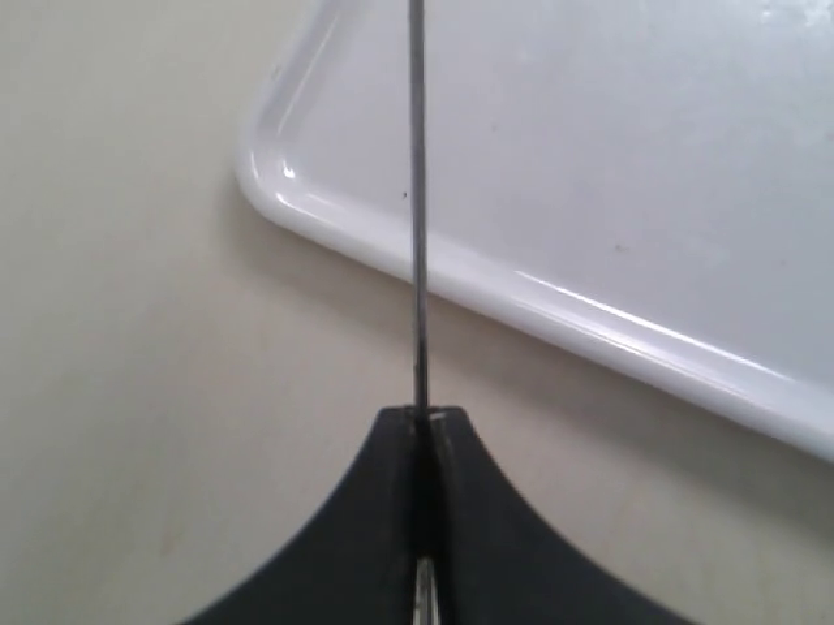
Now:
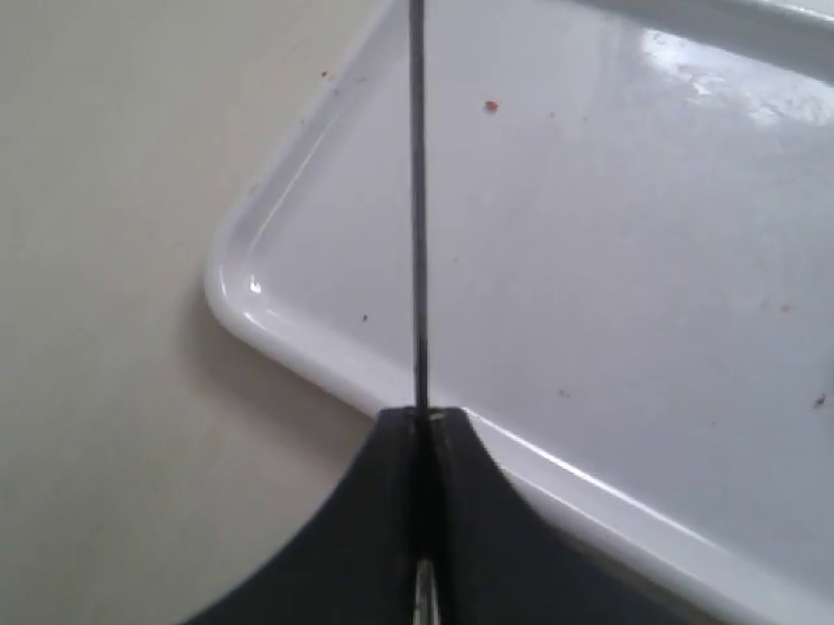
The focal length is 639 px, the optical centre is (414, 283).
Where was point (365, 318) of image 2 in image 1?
[404, 193]
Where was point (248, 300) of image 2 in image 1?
[282, 185]
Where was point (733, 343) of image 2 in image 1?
[797, 176]
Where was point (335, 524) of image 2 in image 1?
on the gripper
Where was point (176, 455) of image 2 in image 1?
[229, 343]
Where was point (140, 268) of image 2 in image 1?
[169, 167]
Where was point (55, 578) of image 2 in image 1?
[125, 469]
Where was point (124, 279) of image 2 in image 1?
[155, 179]
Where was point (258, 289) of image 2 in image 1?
[292, 174]
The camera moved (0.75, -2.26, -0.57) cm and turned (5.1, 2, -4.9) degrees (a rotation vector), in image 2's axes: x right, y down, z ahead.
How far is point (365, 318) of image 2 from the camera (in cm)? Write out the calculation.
In image 1: (404, 193)
Lens distortion: small
Without the rotation = (404, 193) rotated by (-5.1, -2, 4.9) degrees = (387, 249)
Parallax in y = 249 - 318 = -69 px
Pixels from centre = 249 - 283 = -34 px
Depth = (focal length * move down - pixels from centre * move ahead) / parallax = (639 * (-2.26) - (-34) * (-0.57)) / (-69) = (-1444.14 - 19.38) / (-69) = -1463.52 / (-69) = 21.2 cm
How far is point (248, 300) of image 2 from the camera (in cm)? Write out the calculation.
In image 1: (282, 185)
Lens distortion: small
Without the rotation = (282, 185) rotated by (-5.1, -2, 4.9) degrees = (267, 230)
Parallax in y = 230 - 300 = -70 px
Pixels from centre = 230 - 283 = -53 px
Depth = (focal length * move down - pixels from centre * move ahead) / parallax = (639 * (-2.26) - (-53) * (-0.57)) / (-70) = (-1444.14 - 30.21) / (-70) = -1474.35 / (-70) = 21.1 cm
